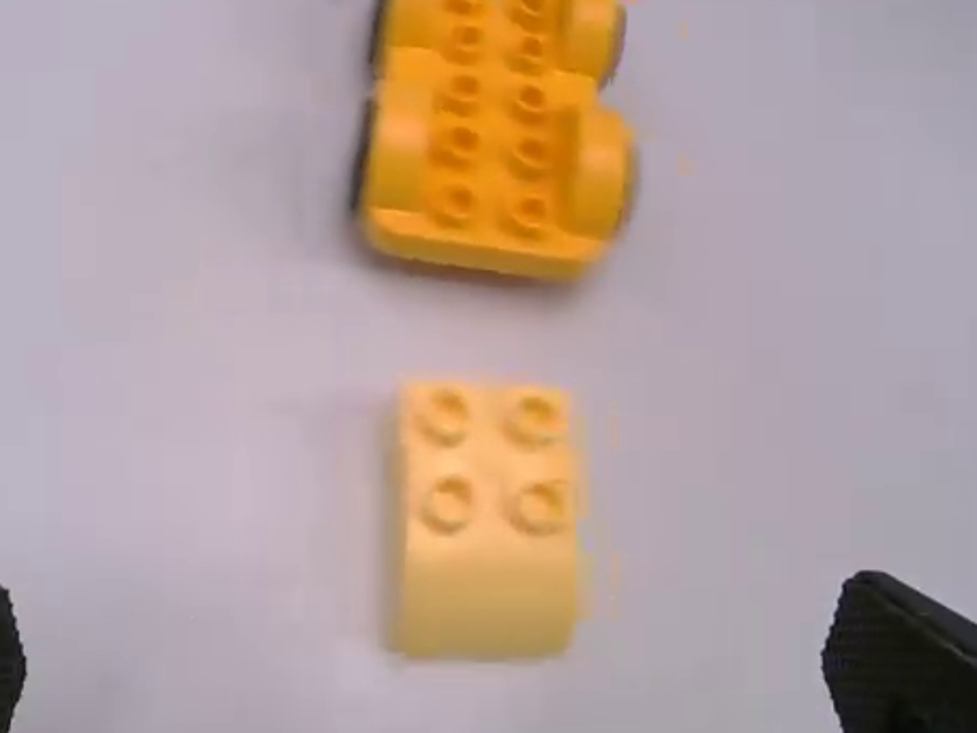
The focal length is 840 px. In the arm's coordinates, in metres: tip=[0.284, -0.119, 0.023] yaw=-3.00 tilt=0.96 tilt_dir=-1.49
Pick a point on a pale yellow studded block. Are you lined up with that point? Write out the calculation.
Pale yellow studded block: at (487, 524)
Spot straight below the gripper: (396, 682)
Gap right in the image ≈ 0.014 m
Gap up in the image ≈ 0.023 m
Image right, in the arm's axes = (cos(yaw), sin(yaw)) = (cos(-3.00), sin(-3.00)) = (-0.990, -0.141)
Image up, in the arm's axes = (-sin(yaw), cos(yaw)) = (0.141, -0.990)
Move = gap right · image right + gap up · image up = 0.014 · (-0.990, -0.141) + 0.023 · (0.141, -0.990) = (-0.011, -0.025) m
Goal = tip + move = (0.284, -0.119) + (-0.011, -0.025) = (0.273, -0.144) m
Distance to move = √((-0.011)² + (-0.025)²) = 0.027 m
Lined up (within 0.02 m)? 0.027 ≥ 0.02, so no
